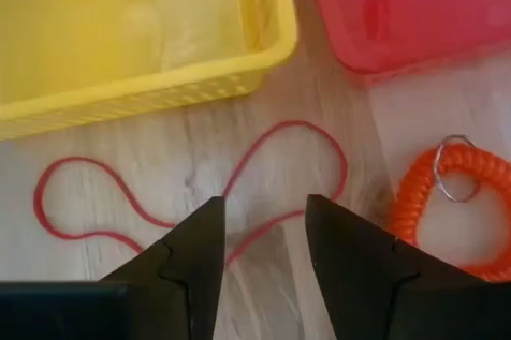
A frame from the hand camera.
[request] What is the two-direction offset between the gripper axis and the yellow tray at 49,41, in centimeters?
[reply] left by 10.0 cm; up by 4.8 cm
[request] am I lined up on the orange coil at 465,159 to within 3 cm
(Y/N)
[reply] N
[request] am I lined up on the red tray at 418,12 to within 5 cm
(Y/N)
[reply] N
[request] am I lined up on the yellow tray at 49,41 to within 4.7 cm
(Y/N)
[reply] N
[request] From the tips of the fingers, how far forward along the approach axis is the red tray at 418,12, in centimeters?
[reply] around 5.3 cm
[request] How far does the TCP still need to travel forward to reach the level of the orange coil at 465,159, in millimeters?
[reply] around 19 mm
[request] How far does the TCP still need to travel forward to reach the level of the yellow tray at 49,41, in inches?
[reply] around 3.0 in
